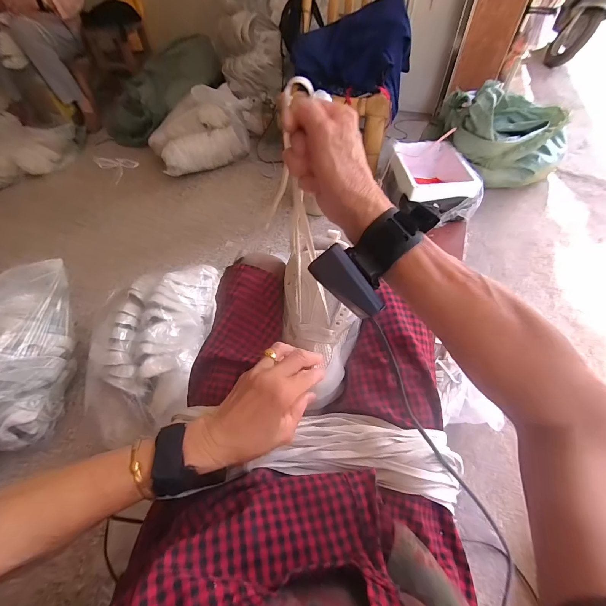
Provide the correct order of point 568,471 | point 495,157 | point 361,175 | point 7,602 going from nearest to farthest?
point 568,471
point 361,175
point 7,602
point 495,157

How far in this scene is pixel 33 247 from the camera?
4.061 feet

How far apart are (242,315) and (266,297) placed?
4.1 cm

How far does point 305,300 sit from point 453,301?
194 mm

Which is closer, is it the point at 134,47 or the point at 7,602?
the point at 7,602

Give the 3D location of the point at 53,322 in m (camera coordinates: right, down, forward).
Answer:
(-0.629, 0.050, 0.736)

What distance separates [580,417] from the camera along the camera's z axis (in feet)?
0.571

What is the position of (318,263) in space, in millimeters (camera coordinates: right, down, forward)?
(13, -35, 254)

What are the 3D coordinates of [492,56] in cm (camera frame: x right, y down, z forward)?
(93.4, -121.1, 143.7)

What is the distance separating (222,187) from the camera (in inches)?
56.12

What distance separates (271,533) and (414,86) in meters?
2.134

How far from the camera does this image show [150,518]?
319mm

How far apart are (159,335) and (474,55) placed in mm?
1901

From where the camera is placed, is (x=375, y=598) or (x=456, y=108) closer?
(x=375, y=598)

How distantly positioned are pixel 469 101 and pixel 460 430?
1.268 meters

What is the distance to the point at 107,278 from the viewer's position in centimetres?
107.0

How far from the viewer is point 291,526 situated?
0.248 metres

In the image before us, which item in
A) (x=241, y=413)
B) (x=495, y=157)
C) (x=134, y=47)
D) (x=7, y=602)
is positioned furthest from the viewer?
(x=134, y=47)

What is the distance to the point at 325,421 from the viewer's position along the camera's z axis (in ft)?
1.156

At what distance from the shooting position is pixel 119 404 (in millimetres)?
726

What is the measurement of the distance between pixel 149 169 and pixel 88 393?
117.8 centimetres

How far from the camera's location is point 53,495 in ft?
0.731

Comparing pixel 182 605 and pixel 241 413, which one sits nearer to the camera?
pixel 182 605
